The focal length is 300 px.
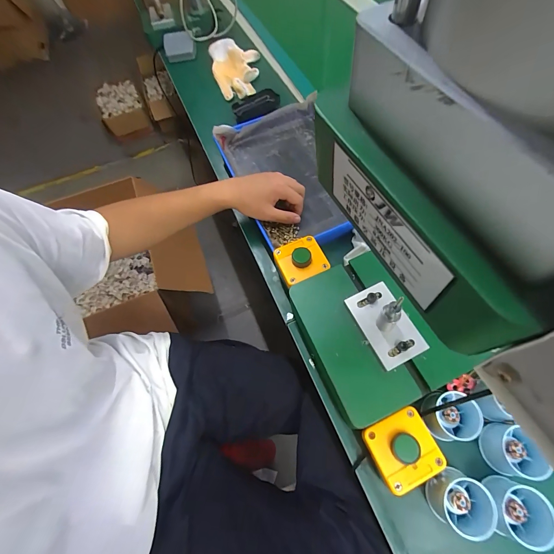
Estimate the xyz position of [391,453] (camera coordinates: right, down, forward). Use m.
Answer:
(0.124, 0.190, 0.314)

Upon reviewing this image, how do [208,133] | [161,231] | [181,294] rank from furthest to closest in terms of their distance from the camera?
[181,294] → [208,133] → [161,231]

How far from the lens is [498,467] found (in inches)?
13.22

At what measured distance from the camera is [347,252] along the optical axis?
0.486 meters

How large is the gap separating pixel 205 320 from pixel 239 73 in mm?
807

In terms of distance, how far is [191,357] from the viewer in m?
0.546

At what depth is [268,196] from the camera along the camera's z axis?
473 millimetres

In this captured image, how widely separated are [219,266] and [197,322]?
0.307m

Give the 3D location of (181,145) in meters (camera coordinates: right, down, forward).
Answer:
(-0.562, -0.793, 1.812)

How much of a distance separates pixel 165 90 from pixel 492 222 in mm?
1963

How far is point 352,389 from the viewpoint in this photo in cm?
34.1

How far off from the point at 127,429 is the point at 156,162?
181.0 cm

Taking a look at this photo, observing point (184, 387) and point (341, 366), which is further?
point (184, 387)

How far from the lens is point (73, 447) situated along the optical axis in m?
0.317

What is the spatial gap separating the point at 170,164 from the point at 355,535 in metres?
1.957

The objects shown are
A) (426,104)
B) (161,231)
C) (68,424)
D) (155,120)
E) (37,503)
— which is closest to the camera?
(426,104)

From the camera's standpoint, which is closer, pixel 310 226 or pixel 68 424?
pixel 68 424

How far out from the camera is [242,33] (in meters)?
0.871

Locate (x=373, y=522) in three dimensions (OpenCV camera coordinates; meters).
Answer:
(0.119, 0.301, 0.362)

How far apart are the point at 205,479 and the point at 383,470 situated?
0.281 meters

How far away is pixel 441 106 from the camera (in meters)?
0.085

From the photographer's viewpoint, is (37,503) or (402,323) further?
(402,323)

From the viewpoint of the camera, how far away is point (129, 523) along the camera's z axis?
33.1 cm
